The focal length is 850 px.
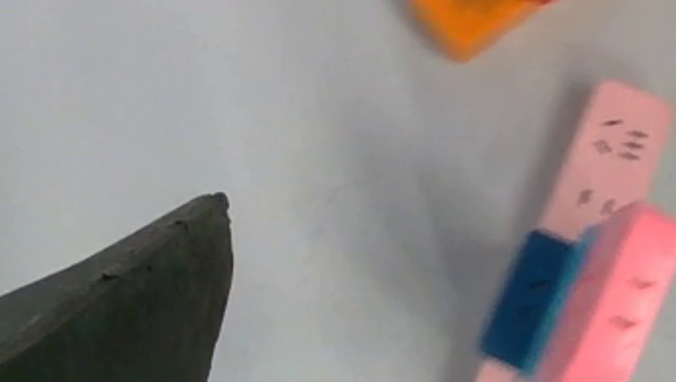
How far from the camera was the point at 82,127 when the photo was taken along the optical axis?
0.483m

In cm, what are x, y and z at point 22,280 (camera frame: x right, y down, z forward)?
(-15.7, 4.4, 47.3)

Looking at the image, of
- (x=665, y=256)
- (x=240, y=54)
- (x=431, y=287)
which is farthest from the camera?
(x=240, y=54)

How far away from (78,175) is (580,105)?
27.1 cm

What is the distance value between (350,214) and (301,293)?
4.8cm

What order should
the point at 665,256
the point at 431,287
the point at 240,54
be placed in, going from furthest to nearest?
1. the point at 240,54
2. the point at 431,287
3. the point at 665,256

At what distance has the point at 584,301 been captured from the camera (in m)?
0.264

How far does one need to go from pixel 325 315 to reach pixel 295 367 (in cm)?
2.9

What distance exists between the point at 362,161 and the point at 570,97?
11.9 centimetres

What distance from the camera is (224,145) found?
18.64 inches

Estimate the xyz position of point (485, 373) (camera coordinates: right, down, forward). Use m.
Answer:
(0.073, 0.089, 0.420)

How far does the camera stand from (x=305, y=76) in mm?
475

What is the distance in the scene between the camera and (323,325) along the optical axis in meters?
0.452

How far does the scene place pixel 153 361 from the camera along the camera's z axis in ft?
0.403

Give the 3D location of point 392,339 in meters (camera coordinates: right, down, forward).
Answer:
(0.029, 0.076, 0.447)

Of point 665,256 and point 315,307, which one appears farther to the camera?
point 315,307

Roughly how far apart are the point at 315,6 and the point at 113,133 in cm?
12.7

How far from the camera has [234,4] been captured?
48.6 cm

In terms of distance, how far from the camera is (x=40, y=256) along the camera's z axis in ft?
1.554

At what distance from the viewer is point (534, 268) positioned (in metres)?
0.382

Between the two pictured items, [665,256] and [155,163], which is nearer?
[665,256]
